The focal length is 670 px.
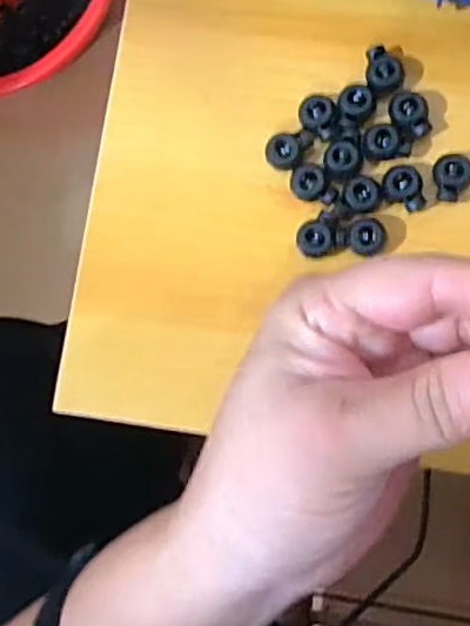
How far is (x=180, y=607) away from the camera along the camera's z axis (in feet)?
0.675

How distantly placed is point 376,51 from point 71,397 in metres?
0.211

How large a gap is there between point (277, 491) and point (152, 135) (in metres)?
0.196

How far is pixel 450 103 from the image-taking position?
29.4 centimetres

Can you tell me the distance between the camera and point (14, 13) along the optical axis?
0.878 meters

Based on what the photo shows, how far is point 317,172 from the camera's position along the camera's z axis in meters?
0.291

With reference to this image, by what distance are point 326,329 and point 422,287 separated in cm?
2.9

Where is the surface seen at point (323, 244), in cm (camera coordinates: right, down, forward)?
(4.0, -3.1, 29.3)

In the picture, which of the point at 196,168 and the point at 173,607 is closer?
the point at 173,607

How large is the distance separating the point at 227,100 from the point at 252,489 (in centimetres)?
19.8

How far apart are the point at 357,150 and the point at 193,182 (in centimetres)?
7.9

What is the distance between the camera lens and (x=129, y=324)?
317 mm

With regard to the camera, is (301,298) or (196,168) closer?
(301,298)

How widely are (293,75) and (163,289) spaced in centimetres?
11.9

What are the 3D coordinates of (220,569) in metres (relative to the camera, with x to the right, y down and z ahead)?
(-0.003, 0.066, 0.190)

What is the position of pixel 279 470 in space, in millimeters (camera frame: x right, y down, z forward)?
(12, 38, 173)

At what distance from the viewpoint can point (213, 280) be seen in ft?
1.028

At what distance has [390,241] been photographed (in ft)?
0.975

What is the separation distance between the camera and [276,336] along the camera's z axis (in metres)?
0.189

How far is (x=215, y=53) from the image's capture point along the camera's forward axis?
0.316 meters
